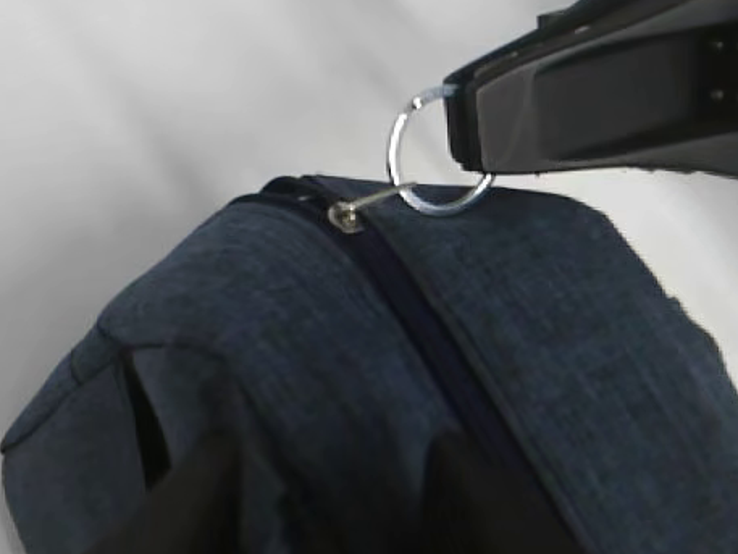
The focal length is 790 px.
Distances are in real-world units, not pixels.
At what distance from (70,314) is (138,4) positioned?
150mm

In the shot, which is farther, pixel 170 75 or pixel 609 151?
pixel 170 75

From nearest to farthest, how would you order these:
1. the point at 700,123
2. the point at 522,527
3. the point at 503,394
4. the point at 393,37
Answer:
the point at 522,527, the point at 503,394, the point at 700,123, the point at 393,37

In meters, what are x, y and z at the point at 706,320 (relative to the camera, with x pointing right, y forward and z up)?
(0.177, 0.435, -0.023)

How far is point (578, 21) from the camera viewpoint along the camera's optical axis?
210mm

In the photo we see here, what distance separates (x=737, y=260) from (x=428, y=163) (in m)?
0.192

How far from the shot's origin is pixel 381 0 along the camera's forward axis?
41.5cm

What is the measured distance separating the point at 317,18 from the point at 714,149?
0.779 ft

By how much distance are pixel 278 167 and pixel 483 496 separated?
0.278m

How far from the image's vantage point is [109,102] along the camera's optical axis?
33.6 cm

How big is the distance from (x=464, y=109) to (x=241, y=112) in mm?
176

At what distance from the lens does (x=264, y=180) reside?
0.354m

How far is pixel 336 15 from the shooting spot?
1.314 feet

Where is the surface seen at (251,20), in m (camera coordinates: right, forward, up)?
(-0.057, 0.379, 0.124)

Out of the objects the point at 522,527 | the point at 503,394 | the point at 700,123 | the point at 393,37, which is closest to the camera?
the point at 522,527

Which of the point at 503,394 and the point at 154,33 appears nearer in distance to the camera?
the point at 503,394

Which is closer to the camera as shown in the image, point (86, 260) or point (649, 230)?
point (86, 260)

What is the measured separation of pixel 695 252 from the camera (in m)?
0.448

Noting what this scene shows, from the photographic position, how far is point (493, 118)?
0.681 ft

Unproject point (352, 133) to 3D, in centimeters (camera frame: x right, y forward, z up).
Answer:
(-0.8, 38.1, 6.9)

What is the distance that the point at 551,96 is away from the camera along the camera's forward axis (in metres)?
0.207

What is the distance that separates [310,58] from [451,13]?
0.305ft

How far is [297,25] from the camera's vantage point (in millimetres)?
389
